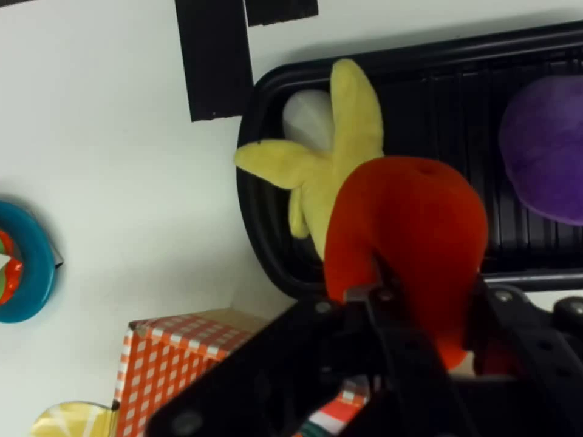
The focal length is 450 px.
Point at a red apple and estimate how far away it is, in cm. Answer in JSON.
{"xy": [412, 212], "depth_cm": 15.0}
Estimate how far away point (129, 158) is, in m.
0.332
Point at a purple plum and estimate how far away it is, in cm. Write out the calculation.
Pixel: (577, 149)
Edge pixels: (575, 75), (578, 225)
Span in the image = sqrt((578 - 575)^2 + (225 - 75)^2) = 150 px
Real span: about 7.3 cm
Distance = focal length * real span / span in the image = 450 * 7.3 / 150 = 21.9 cm
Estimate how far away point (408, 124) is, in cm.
29.0
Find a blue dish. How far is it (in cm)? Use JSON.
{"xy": [37, 267], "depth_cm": 34.8}
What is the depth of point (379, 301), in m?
0.126
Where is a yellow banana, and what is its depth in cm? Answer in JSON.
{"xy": [316, 178], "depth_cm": 25.2}
